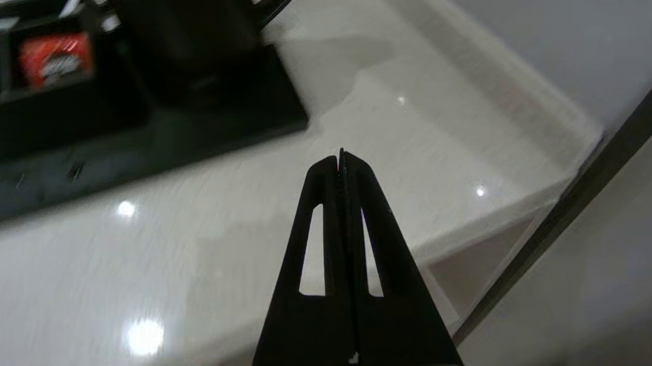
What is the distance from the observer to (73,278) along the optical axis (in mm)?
309

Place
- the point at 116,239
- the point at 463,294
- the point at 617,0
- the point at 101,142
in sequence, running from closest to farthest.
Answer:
the point at 617,0 → the point at 116,239 → the point at 101,142 → the point at 463,294

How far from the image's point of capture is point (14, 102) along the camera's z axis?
0.345 meters

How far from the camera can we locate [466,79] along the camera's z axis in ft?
1.364

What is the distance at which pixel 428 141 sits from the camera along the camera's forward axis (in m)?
0.371

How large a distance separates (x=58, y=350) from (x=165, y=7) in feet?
0.907

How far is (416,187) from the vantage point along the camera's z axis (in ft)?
1.124

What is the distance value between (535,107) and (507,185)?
7.7cm

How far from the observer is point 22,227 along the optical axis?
0.339 metres

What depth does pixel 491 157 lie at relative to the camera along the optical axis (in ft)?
1.175

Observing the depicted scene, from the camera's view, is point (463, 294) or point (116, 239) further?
point (463, 294)

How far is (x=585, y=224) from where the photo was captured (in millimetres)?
395

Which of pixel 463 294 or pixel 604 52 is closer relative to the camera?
pixel 604 52

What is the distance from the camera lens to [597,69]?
1.023ft

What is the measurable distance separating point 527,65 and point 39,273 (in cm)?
44.8

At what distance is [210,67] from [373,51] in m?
0.178

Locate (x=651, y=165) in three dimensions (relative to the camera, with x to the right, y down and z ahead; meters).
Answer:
(0.243, -0.013, 0.311)

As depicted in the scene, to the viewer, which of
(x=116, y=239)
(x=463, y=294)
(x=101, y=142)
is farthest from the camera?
(x=463, y=294)

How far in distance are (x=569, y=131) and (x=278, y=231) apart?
0.820ft

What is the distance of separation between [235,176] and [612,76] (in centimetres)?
30.4

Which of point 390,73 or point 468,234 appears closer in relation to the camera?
point 468,234

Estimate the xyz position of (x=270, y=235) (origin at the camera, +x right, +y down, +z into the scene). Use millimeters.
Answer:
(-44, 42, 323)

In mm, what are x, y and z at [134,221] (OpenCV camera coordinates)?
(-163, 33, 336)
